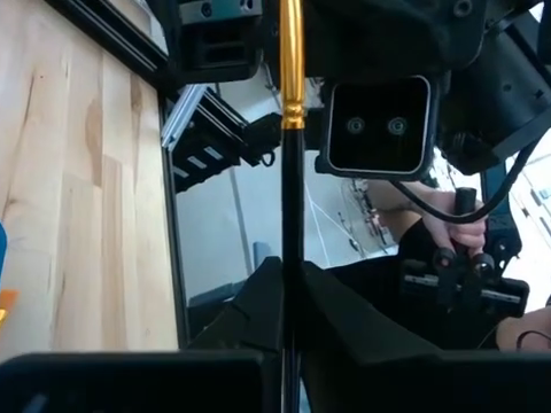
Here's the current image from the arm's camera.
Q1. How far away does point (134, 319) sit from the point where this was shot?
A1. Point (134, 319) has a depth from the camera of 13.5 in.

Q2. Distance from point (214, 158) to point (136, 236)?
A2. The segment joining point (136, 236) and point (214, 158) has a length of 13.5 in.

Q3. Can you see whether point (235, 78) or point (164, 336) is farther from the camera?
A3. In terms of distance to the camera, between point (235, 78) and point (164, 336) the larger belongs to point (164, 336).

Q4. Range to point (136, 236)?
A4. The distance between the camera and point (136, 236) comes out to 15.3 in.

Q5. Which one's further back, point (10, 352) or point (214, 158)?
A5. Given point (10, 352) and point (214, 158), the farther one from the lens is point (214, 158).

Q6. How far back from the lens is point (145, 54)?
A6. Point (145, 54) sits 21.5 in from the camera.

